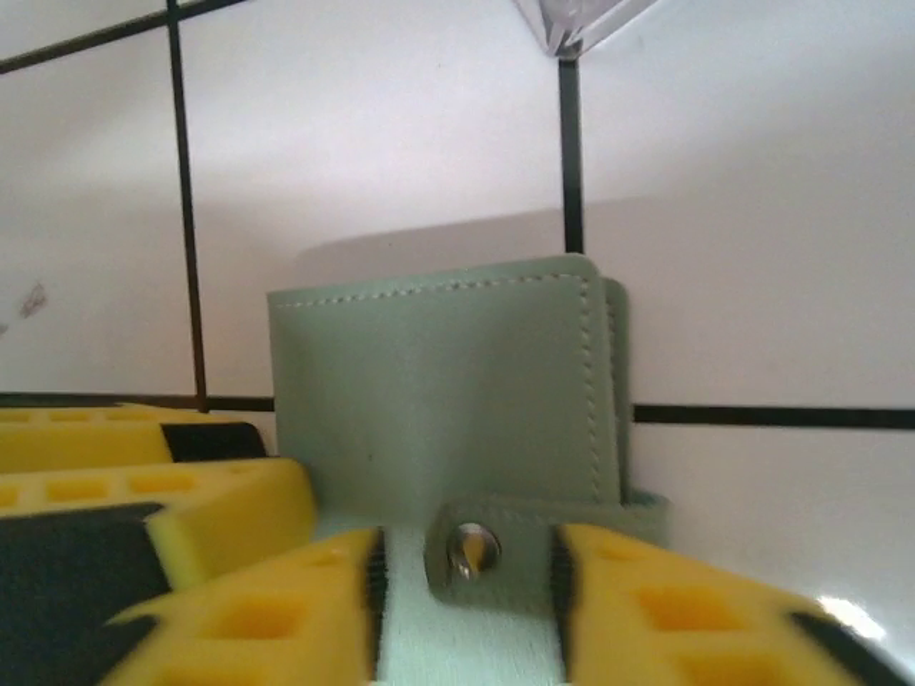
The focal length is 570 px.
(1) How much more forward travel do the fingers need to be level with the card holder located at (443, 386) in inches? Number only.
Solution: 0.9
(2) What is the lateral distance, with direction, from the gripper tips to the card holder located at (443, 386) in inches? Number only. Use signs: + is left.
Solution: +0.2
